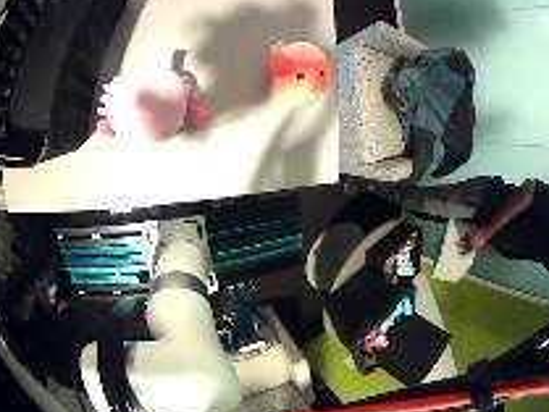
Question: How much distance separates the camera from the grey chair near <387, 98>?
Answer: about 0.834 m

Question: Which sits further from the lens, the pink toy near <151, 106> or pixel <442, 287>?
Answer: pixel <442, 287>

Question: Answer this for the image: pixel <358, 331> closer to the camera than pixel <316, 59>?
Answer: no

Question: Need to know the nearer one: pixel <355, 98> or the round orange-red toy near <300, 72>.
Answer: the round orange-red toy near <300, 72>

